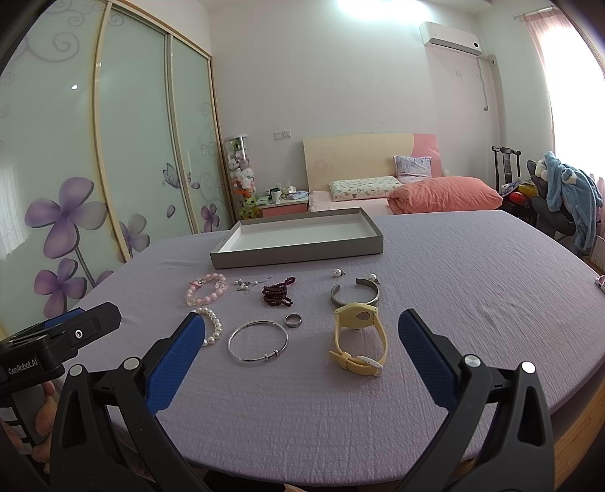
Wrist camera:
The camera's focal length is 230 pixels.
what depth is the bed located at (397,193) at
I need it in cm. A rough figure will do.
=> Roughly 141 centimetres.
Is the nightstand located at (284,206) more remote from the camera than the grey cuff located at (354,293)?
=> Yes.
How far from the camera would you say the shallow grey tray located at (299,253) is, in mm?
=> That's 410 millimetres.
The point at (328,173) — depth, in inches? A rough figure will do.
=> 90 inches.
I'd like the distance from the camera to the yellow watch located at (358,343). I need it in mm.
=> 227 millimetres from the camera.
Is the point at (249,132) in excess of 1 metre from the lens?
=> Yes.
